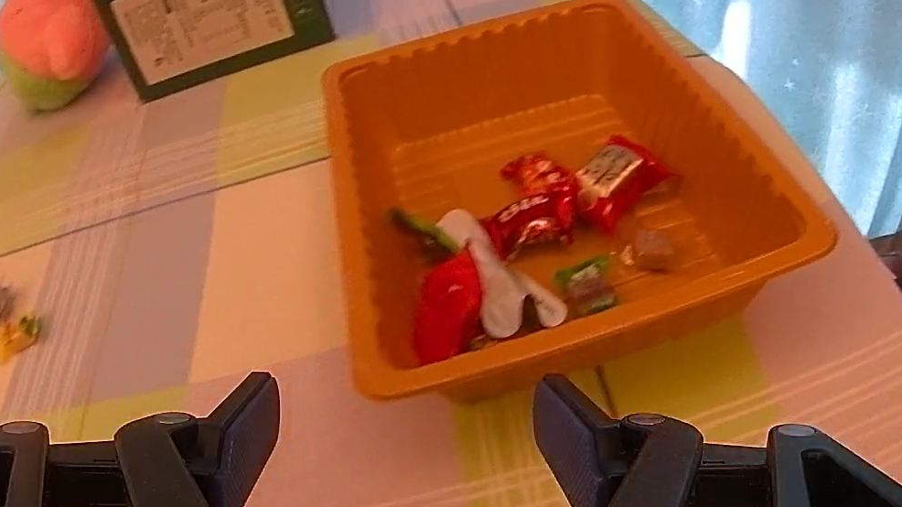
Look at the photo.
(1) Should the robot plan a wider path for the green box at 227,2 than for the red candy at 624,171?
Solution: Yes
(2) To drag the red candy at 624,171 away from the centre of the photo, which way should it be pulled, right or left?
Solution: Right
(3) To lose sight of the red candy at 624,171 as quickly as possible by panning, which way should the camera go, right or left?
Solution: Left
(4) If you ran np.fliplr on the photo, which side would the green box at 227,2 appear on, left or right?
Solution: Right
